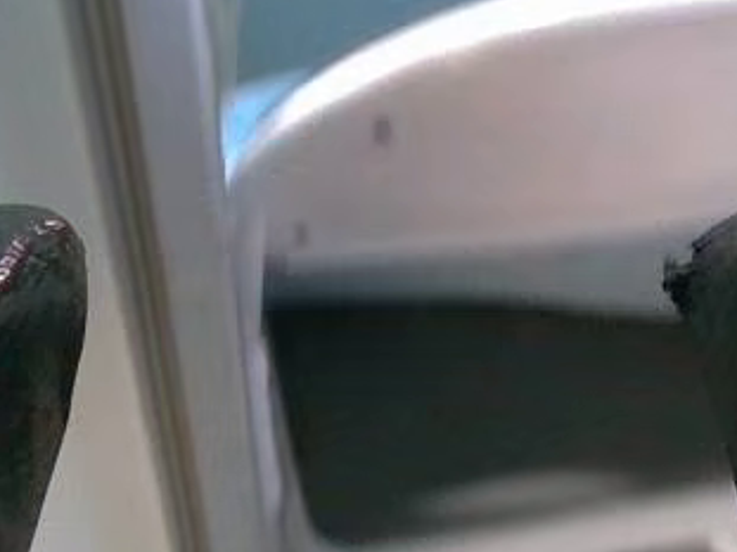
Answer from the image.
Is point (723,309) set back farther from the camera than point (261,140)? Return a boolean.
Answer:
false
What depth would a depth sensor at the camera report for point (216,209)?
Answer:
about 29.8 centimeters
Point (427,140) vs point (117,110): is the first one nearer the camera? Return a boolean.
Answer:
false
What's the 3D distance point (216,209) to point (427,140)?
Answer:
about 8.2 centimeters
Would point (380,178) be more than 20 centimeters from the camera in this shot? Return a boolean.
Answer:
true
